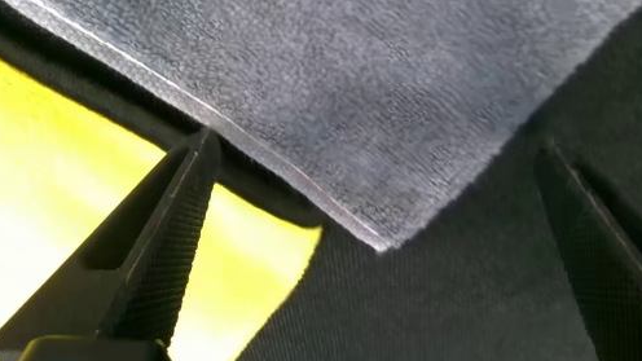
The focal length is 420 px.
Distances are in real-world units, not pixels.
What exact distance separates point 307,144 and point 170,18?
0.164 ft

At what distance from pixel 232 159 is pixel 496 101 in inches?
3.18

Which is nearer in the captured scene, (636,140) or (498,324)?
(636,140)

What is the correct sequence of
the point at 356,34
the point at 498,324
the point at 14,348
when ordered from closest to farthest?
the point at 14,348 < the point at 356,34 < the point at 498,324

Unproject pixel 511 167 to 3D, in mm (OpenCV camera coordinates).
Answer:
(56, -4, 121)

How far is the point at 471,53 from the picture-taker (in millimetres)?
109

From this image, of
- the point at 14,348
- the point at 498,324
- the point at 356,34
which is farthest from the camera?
the point at 498,324

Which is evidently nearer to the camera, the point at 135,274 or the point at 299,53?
the point at 135,274

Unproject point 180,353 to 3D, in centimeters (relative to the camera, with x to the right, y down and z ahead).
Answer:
(-5.6, 6.9, 16.6)

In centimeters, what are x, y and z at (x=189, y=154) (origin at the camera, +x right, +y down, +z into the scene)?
(-3.3, -0.6, 10.7)

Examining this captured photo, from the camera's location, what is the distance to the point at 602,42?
10.4 cm

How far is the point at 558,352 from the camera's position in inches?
5.76

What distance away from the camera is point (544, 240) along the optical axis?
0.13 m

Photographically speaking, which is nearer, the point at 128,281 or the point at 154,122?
the point at 128,281

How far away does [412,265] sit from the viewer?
13.7 cm

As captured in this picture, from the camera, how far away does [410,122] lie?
118 mm

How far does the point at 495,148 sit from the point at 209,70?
8.5cm

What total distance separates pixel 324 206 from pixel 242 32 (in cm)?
5.6

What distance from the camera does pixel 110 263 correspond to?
0.08m

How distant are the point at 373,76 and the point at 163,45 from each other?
58mm

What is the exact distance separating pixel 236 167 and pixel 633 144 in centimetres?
11.6

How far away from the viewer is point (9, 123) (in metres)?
0.13

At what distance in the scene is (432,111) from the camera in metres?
0.12
